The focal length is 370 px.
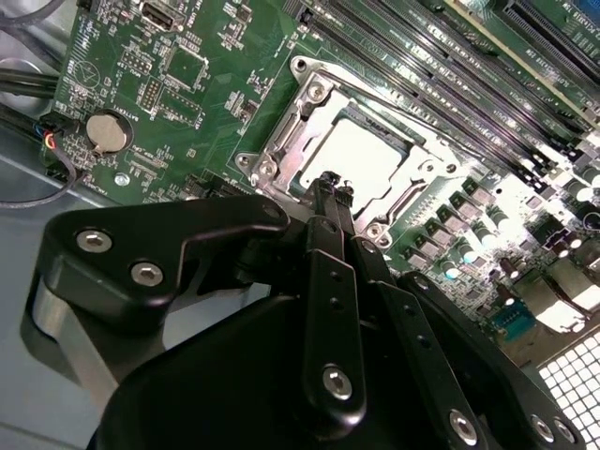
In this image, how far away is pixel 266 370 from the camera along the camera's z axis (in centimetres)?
6.8

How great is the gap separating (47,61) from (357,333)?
0.678 feet

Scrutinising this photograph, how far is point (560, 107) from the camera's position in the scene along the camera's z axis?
0.177m

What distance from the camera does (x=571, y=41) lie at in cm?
15.6

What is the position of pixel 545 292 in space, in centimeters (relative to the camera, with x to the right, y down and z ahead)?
(14.4, 4.0, 21.4)

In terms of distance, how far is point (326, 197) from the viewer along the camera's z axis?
14.7cm

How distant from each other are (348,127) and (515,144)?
86mm

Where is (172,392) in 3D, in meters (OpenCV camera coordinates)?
(-0.020, 0.026, 0.057)

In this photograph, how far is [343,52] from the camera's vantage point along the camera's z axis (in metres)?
0.167

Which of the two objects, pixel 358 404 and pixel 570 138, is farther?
pixel 570 138

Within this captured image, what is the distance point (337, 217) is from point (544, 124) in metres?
0.125

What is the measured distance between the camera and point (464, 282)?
236 millimetres

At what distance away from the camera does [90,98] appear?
0.602ft

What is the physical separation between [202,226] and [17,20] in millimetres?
176

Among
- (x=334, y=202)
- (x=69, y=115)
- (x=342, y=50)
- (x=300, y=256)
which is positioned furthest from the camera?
(x=69, y=115)

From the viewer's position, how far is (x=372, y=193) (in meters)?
0.197

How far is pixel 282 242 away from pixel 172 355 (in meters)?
0.052

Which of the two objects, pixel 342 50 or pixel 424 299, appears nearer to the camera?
pixel 424 299

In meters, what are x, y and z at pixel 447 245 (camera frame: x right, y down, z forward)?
(0.089, 0.013, 0.222)

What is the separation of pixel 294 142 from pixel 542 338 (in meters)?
0.195

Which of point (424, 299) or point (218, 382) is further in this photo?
point (424, 299)

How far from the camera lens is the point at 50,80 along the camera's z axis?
7.49 inches

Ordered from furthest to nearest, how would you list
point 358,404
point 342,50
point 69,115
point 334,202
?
point 69,115, point 342,50, point 334,202, point 358,404
